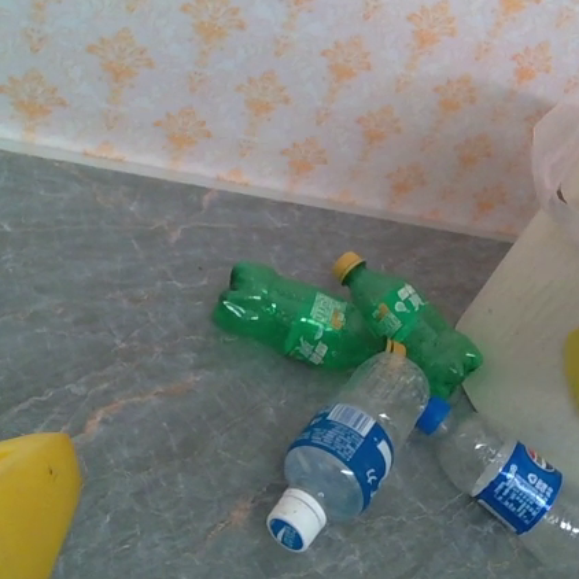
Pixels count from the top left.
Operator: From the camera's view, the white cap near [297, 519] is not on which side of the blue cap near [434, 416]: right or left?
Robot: right
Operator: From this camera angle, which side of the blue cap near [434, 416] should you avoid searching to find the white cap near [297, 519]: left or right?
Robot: right
